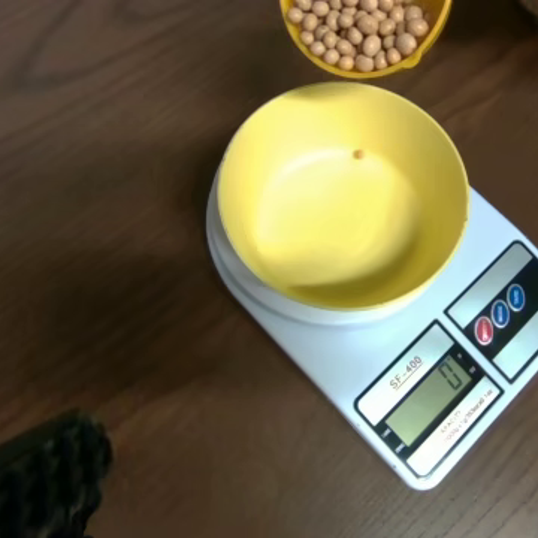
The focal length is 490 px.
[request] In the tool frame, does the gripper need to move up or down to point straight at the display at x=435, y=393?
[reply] down
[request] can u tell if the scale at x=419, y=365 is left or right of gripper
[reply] right
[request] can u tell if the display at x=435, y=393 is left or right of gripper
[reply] right
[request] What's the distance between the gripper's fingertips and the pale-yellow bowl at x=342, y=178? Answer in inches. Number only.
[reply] 8.2
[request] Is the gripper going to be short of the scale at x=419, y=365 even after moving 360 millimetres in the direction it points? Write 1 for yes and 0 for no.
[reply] 0
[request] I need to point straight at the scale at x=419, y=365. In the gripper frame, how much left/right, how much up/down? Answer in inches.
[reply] right 1.8, then down 3.7
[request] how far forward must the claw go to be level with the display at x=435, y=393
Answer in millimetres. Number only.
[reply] 138
